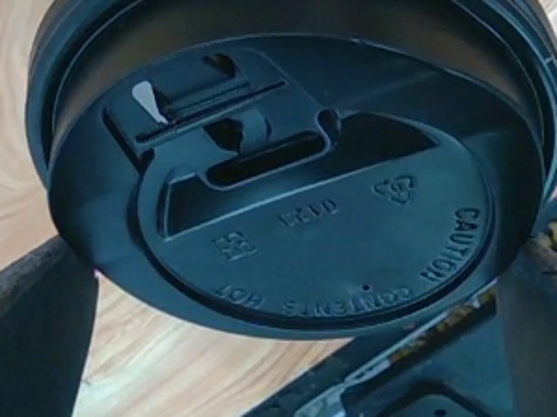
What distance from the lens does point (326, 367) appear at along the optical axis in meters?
0.401

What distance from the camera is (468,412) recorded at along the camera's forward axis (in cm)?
40.6

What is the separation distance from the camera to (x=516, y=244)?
13.1 cm

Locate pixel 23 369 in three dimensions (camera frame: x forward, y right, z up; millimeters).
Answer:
(108, -33, -21)

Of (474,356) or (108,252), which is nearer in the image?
(108,252)

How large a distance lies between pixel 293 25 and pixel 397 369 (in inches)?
12.73

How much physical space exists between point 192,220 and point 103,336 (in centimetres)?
28.1

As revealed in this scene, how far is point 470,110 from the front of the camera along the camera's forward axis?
10.8 centimetres

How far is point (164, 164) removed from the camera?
117 mm

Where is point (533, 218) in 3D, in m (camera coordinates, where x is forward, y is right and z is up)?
(0.127, 0.040, -0.002)

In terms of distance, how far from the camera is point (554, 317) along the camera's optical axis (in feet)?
0.376

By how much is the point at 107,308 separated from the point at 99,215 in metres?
0.262

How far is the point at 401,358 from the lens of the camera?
400mm

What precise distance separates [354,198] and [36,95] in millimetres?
50

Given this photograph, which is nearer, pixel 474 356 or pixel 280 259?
pixel 280 259

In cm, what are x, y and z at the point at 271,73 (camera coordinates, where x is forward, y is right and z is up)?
(10.4, -0.1, 1.8)

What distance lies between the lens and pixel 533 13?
0.115 metres

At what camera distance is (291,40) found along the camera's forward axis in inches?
3.92

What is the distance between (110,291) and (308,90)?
28.2 cm

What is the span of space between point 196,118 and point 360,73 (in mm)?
23

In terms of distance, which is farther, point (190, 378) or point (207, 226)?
point (190, 378)
